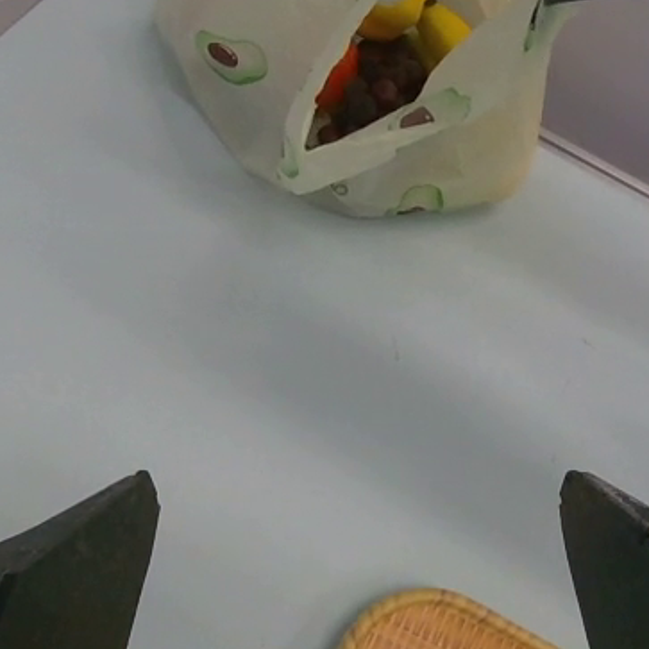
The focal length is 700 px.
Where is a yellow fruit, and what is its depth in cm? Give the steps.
Position in the image: (442, 27)
Endpoints: (421, 44), (453, 12)
Apparent size = √((453 − 421)² + (44 − 12)²) = 45 px
Actual size ≈ 3.2 cm
Depth = focal length × actual size ÷ apparent size = 700 × 3.2 ÷ 45 = 49.8 cm
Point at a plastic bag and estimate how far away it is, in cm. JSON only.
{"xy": [256, 40], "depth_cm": 45.7}
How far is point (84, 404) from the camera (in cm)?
44.6
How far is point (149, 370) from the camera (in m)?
0.463
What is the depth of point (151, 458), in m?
0.441
